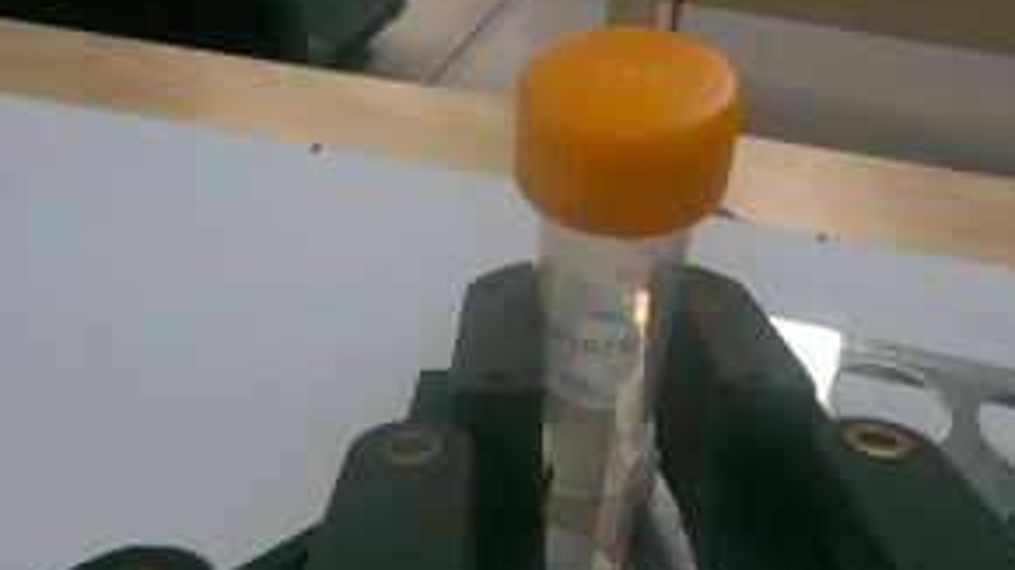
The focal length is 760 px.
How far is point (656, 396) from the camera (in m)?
0.09
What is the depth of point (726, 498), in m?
0.08
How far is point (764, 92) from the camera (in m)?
1.85
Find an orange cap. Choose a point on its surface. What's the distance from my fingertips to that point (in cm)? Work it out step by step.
Where the fingertips would meet: pixel (605, 383), depth ≈ 11.2 cm
Orange cap: pixel (631, 92), depth ≈ 6.0 cm
Ahead = object depth − fingertip depth = 6.0 − 11.2 = -5.2 cm
Right of the fingertips ≈ -0.2 cm
Down from the fingertips ≈ -2.6 cm
Straight-line distance = √(ahead² + right² + down²) = √((-5.2)² + (-0.2)² + (-2.6)²) = 5.8 cm
